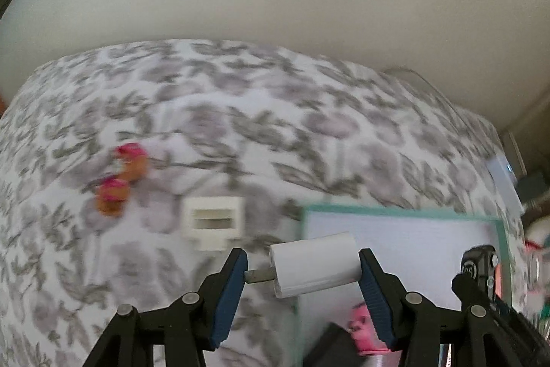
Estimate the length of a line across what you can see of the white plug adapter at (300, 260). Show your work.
Actual size ≈ 2.6 cm
Edge pixels: (297, 240), (306, 292)
Apparent size = sqrt((306 - 297)^2 + (292 - 240)^2) = 53 px
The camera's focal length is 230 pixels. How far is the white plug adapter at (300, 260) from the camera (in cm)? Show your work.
Depth = focal length * actual size / apparent size = 230 * 2.6 / 53 = 11.3 cm
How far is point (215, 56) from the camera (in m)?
0.301
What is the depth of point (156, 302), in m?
0.167
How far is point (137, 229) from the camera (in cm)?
18.9
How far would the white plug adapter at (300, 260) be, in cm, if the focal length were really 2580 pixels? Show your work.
Depth = focal length * actual size / apparent size = 2580 * 2.6 / 53 = 126.6 cm
